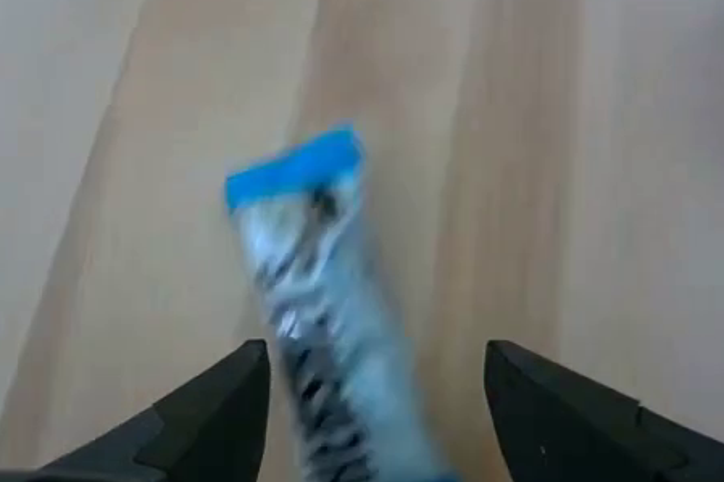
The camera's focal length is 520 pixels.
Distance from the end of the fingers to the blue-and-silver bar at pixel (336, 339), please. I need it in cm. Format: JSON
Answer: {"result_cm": 1.1}
